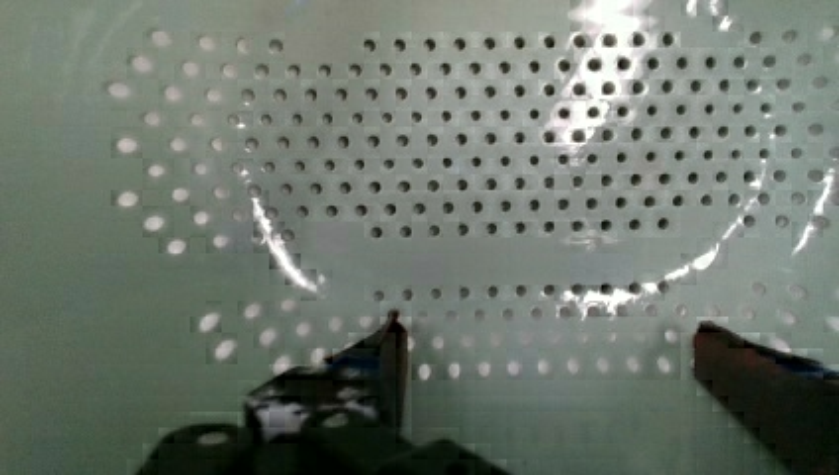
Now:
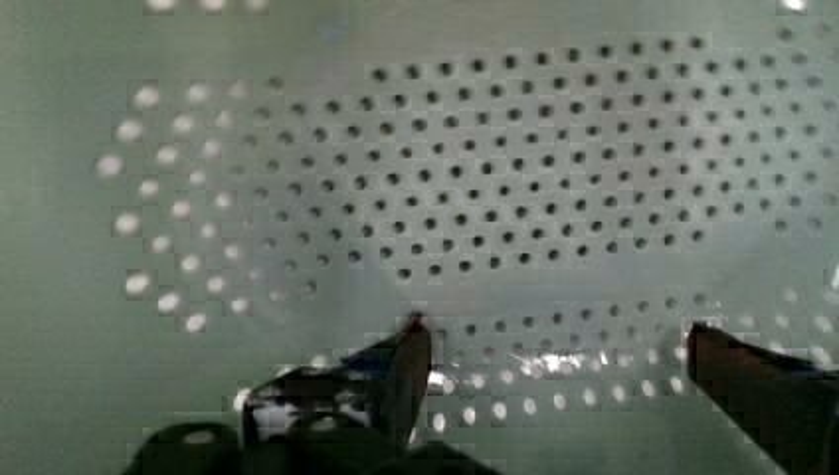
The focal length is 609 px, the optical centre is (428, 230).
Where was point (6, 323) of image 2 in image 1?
out of view
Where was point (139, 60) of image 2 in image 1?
out of view
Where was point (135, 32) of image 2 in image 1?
out of view
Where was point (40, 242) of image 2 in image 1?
out of view
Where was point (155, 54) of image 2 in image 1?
out of view
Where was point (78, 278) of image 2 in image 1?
out of view
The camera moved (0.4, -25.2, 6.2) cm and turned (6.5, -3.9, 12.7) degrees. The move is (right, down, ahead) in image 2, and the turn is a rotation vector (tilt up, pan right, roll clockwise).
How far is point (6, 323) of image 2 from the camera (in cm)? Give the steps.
In image 1: out of view, so can't triangulate
Depth ≈ 17.3 cm
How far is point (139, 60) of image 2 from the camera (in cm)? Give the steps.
In image 1: out of view, so can't triangulate
Depth ≈ 17.5 cm
